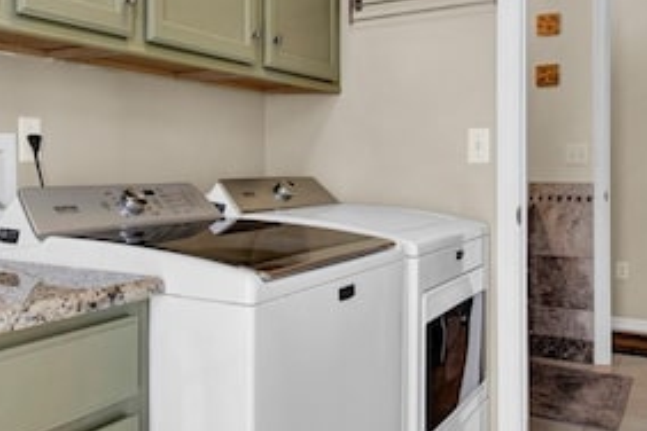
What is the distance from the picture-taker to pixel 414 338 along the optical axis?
1.87 meters

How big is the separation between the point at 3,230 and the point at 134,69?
73 centimetres

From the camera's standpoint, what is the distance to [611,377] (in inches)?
162

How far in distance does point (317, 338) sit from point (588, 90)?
10.8 feet

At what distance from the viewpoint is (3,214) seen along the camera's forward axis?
1.56m

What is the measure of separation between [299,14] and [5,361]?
5.39ft

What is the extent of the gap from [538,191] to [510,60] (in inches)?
84.8

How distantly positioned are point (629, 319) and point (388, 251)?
367cm

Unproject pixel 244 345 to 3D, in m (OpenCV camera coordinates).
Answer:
(-0.14, 0.22, 1.25)

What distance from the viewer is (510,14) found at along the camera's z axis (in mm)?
2374

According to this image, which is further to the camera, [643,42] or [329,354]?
[643,42]

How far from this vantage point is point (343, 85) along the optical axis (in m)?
2.67

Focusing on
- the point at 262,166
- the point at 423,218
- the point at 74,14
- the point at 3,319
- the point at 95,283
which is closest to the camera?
the point at 3,319

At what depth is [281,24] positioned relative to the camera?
2.26 meters

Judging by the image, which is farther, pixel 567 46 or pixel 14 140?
pixel 567 46

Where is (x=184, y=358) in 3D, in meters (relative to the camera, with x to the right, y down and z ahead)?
(-0.26, 0.26, 1.31)

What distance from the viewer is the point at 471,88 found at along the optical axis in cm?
246

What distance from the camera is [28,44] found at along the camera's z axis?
63.8 inches

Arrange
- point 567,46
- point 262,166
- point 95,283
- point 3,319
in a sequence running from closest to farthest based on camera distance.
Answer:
1. point 3,319
2. point 95,283
3. point 262,166
4. point 567,46

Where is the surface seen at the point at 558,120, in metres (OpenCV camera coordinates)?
(1.31, -0.56, 4.35)

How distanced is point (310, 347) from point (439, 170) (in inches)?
49.6

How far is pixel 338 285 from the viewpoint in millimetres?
1512

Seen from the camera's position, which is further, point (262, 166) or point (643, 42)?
point (643, 42)
